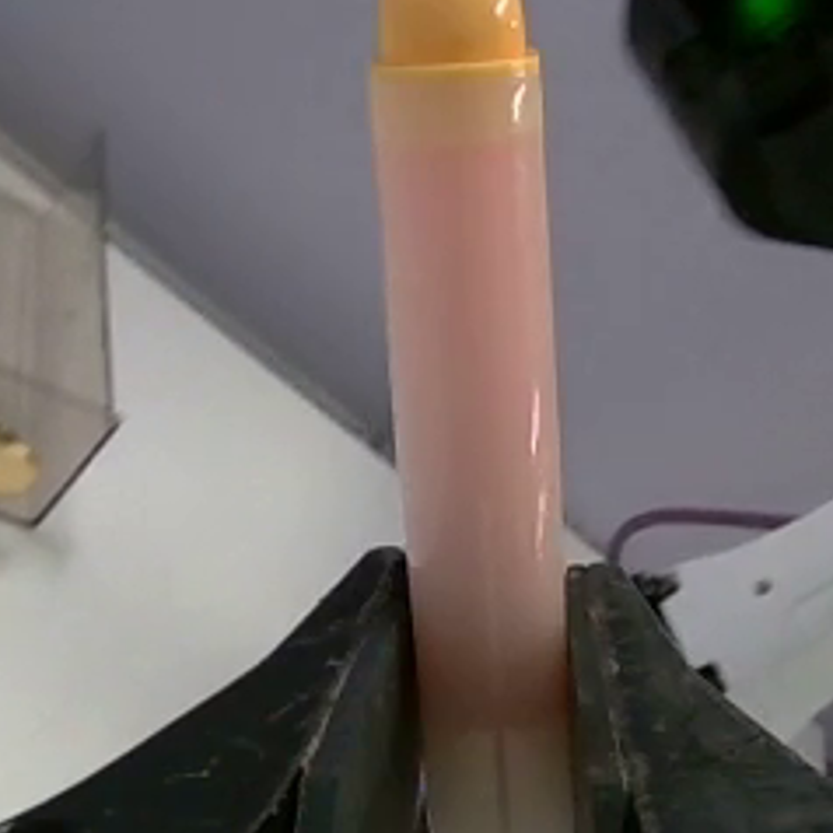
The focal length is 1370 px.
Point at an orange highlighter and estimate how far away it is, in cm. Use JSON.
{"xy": [456, 113], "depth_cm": 11.2}
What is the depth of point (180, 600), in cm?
57.1
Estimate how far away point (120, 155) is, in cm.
76.8
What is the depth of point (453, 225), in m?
0.115
